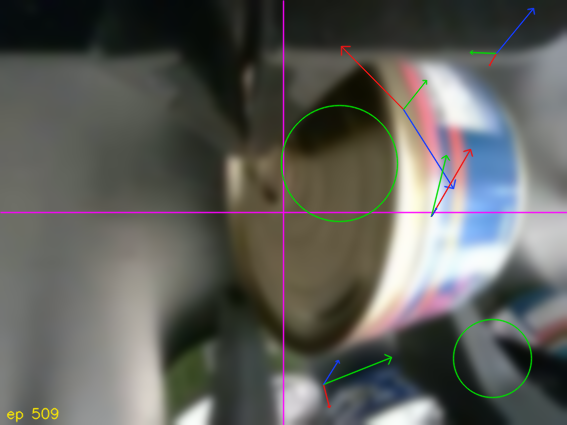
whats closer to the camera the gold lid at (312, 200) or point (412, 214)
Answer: point (412, 214)
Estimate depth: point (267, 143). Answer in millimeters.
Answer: 93
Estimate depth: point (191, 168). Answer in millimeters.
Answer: 138
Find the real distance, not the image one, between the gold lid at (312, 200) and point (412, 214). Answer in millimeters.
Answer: 30
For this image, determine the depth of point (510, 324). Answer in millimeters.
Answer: 289
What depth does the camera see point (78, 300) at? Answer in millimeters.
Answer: 160
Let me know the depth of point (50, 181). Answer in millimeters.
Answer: 125
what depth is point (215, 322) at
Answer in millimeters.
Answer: 198
